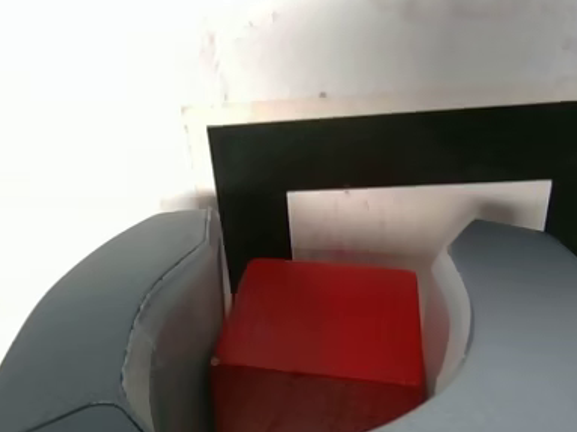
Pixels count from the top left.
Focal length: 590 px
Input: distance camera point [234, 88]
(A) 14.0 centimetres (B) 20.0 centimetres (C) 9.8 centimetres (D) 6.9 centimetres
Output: A
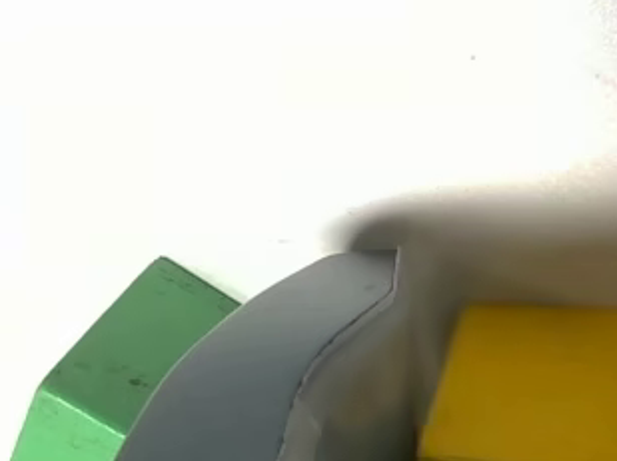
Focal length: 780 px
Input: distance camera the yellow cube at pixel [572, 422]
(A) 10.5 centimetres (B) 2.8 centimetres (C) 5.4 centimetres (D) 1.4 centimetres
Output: A
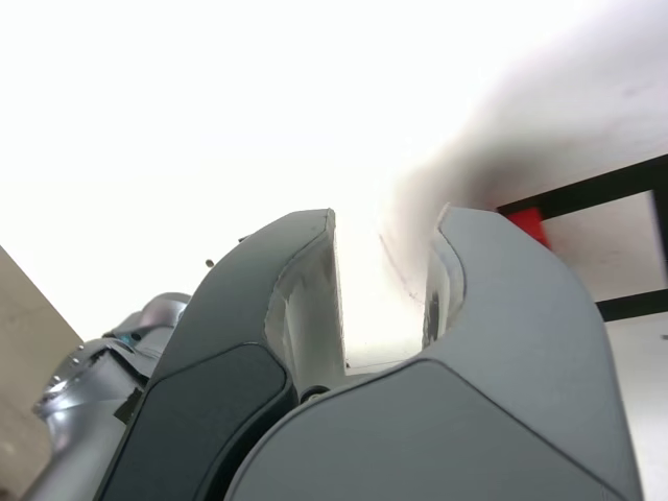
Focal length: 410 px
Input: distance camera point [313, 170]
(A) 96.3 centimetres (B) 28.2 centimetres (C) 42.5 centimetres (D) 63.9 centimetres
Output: B
